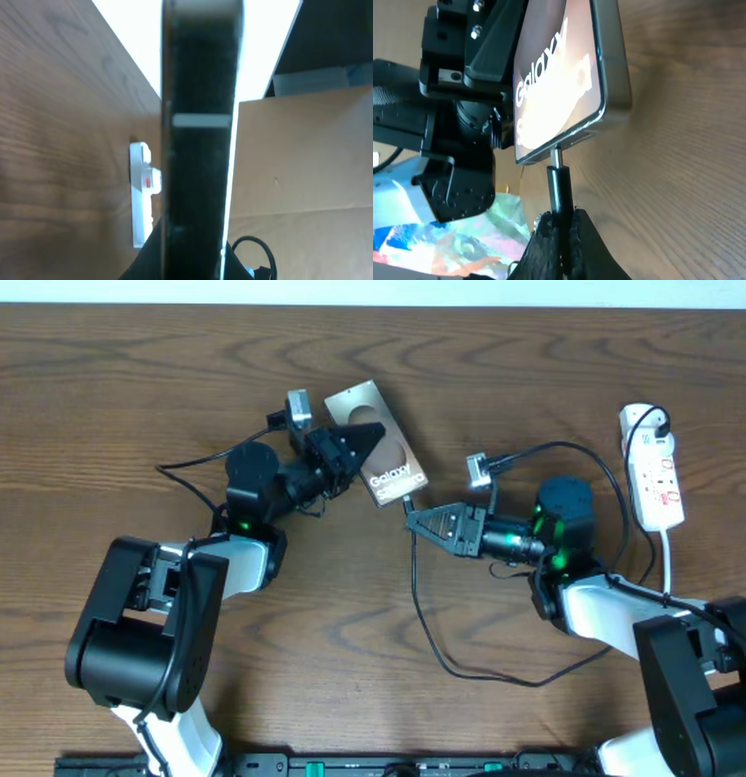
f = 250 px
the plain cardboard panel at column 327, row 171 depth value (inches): 33.1
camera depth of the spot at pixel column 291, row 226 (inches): 33.0
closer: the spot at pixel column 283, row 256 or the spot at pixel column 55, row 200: spot at pixel column 55, row 200
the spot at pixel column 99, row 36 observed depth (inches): 17.0
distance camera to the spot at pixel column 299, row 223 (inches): 32.9
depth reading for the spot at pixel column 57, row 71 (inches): 12.0
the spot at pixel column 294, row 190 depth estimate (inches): 33.6
